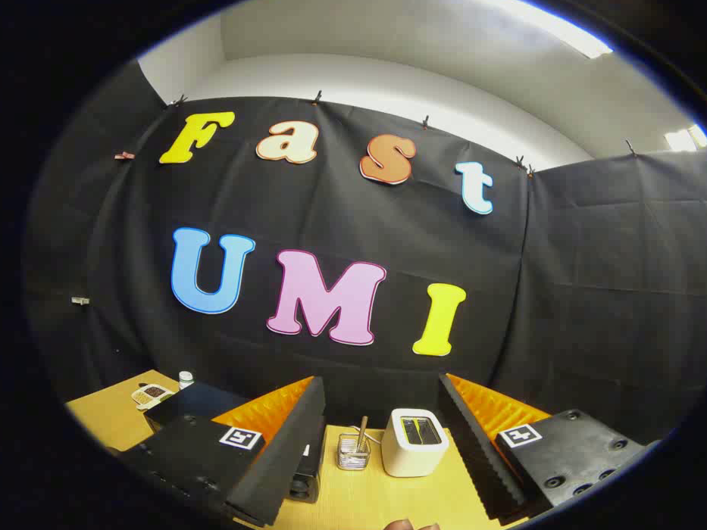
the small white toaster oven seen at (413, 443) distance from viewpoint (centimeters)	39.6
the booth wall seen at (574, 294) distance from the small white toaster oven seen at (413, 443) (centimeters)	84.1
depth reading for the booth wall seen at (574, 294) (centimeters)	66.6
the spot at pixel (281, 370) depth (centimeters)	75.8
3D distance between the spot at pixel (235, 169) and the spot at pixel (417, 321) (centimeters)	94.4
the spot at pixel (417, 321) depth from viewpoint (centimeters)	83.4
